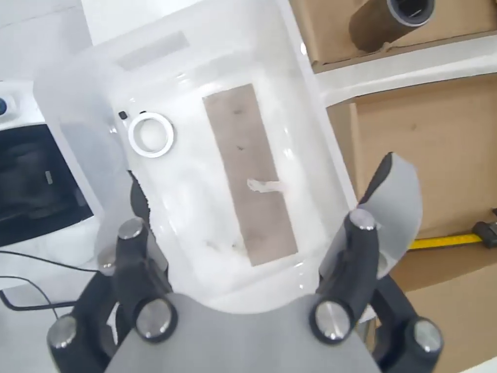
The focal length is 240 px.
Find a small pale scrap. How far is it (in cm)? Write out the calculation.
Location: (265, 185)
Endpoints: (247, 185), (285, 188)
Size in pixels = sqrt((285 - 247)^2 + (188 - 185)^2) = 38 px
Real size ≈ 4.6 cm
Distance = focal length * real size / size in pixels = 240 * 4.6 / 38 = 29.1 cm
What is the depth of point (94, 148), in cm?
21.1
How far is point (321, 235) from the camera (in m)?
0.296
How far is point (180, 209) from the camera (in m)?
0.277
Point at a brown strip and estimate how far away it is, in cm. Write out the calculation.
Location: (249, 171)
Endpoints: (227, 91), (275, 259)
Size in pixels = sqrt((275 - 227)^2 + (259 - 91)^2) = 175 px
Real size ≈ 21.3 cm
Distance = focal length * real size / size in pixels = 240 * 21.3 / 175 = 29.2 cm
